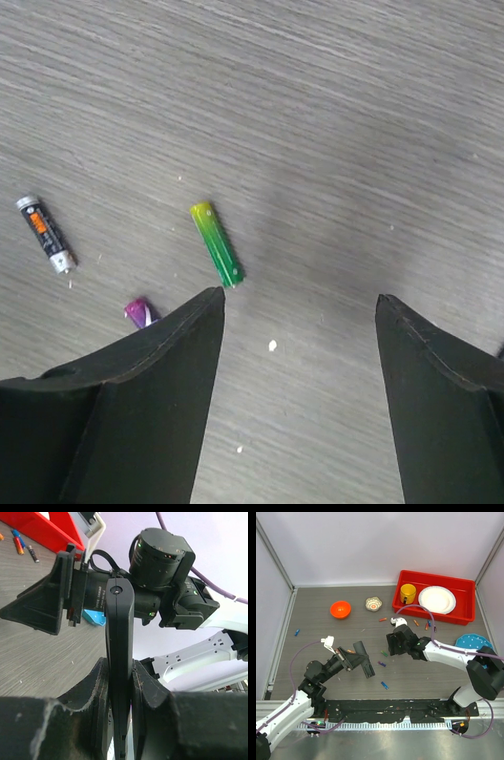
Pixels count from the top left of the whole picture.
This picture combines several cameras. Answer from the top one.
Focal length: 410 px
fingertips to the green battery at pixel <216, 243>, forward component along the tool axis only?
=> ~4.7 centimeters
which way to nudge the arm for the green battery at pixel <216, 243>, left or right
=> left
